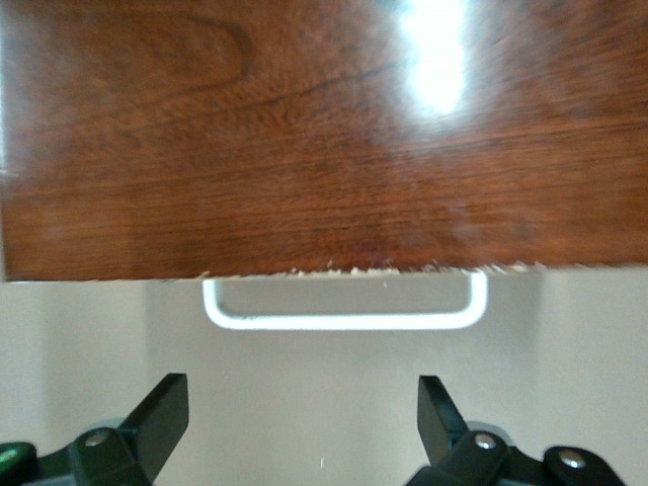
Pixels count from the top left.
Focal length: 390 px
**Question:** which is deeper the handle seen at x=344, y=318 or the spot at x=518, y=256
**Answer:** the handle seen at x=344, y=318

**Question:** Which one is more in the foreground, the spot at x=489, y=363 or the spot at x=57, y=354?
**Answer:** The spot at x=489, y=363, by the look of it.

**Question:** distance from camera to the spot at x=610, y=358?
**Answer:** It's 0.352 meters away.

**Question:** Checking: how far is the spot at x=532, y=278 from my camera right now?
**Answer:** Approximately 0.362 meters.

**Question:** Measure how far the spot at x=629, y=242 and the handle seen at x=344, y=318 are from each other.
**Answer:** roughly 0.263 meters

